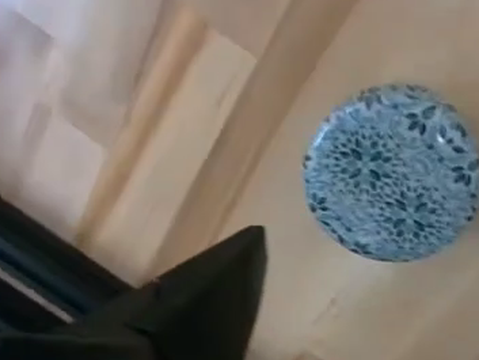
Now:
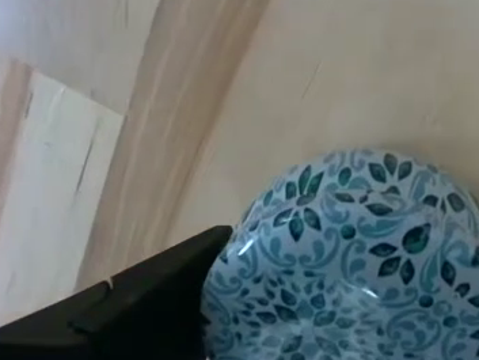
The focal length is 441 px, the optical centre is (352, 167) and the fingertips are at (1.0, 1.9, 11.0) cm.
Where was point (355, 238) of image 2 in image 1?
[398, 109]
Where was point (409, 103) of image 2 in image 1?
[431, 60]
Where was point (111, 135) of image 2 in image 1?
[247, 71]
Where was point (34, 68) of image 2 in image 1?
[209, 26]
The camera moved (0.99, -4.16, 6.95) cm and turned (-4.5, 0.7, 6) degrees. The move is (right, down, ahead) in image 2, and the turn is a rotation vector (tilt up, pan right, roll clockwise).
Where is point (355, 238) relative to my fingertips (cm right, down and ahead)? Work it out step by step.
Same point in image 1: (398, 109)
Lens distortion: small
Corrected for the turn = (398, 109) rotated by (4.5, -0.7, -6) degrees = (385, 69)
Disparity in y = 69 - 238 = -169 px
Pixels from centre = 69 - 167 = -98 px
Depth = (focal length * move down - pixels from centre * move ahead) / disparity = (441 * (-4.16) - (-98) * 6.95) / (-169) = (-1834.56 - (-681.1)) / (-169) = -1153.46 / (-169) = 6.8 cm
Right of the camera = (x - centre x) * depth / focal length = (355 - 352) * 6.8 / 441 = 0.0 cm
Down from the camera = (y - centre y) * depth / focal length = (238 - 167) * 6.8 / 441 = 1.1 cm
From the fingertips = (right, down, depth) - fingertips = (0.0, 1.1, 6.8) - (1.0, 1.9, 11.0) = (-1.0, -0.8, -4.2) cm
If I closed now, would that point be between the fingertips? no
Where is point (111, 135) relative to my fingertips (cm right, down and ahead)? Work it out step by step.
Same point in image 1: (247, 71)
Lens distortion: small
Corrected for the turn = (247, 71) rotated by (4.5, -0.7, -6) degrees = (228, 46)
Disparity in x = 228 - 111 = 117 px
Pixels from centre = 228 - 352 = -124 px
Depth = (focal length * move right - pixels from centre * move ahead) / disparity = (441 * 0.99 - (-124) * 6.95) / 117 = (436.59 - (-861.8)) / 117 = 1298.39 / 117 = 11.1 cm
Right of the camera = (x - centre x) * depth / focal length = (111 - 352) * 11.1 / 441 = -6.1 cm
Down from the camera = (y - centre y) * depth / focal length = (135 - 167) * 11.1 / 441 = -0.8 cm
From the fingertips = (right, down, depth) - fingertips = (-6.1, -0.8, 11.1) - (1.0, 1.9, 11.0) = (-7.1, -2.7, 0.1) cm
If I closed now, would that point be between the fingertips? no
